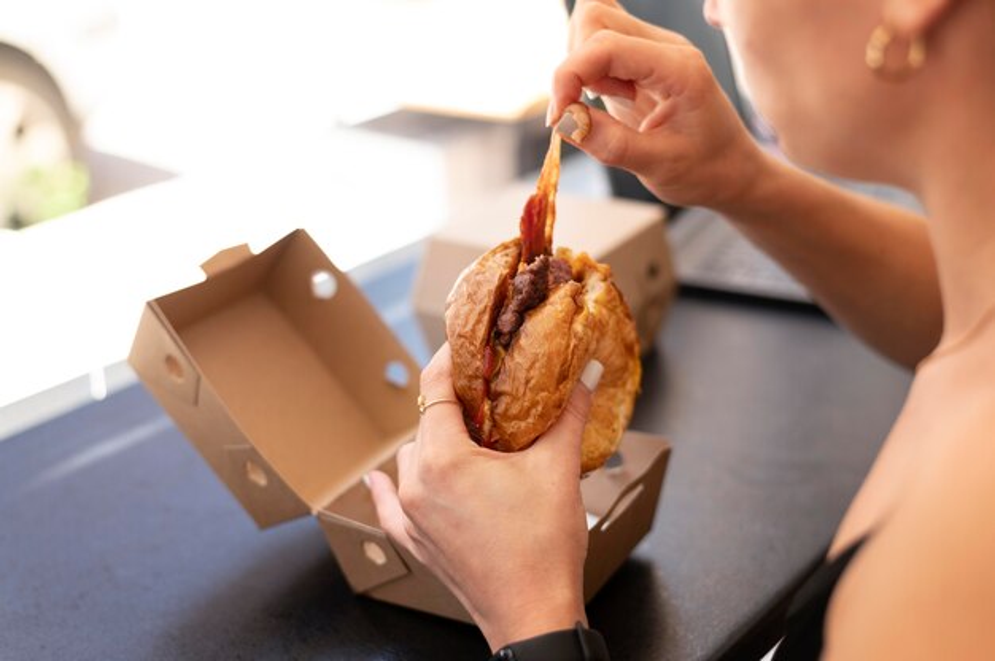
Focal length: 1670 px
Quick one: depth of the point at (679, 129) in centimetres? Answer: 76.7 centimeters
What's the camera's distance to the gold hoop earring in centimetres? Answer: 60.8 centimeters
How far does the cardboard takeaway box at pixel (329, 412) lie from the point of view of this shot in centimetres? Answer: 81.0 centimeters
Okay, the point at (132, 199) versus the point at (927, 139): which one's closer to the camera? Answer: the point at (927, 139)
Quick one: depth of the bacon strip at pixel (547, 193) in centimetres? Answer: 70.2 centimeters
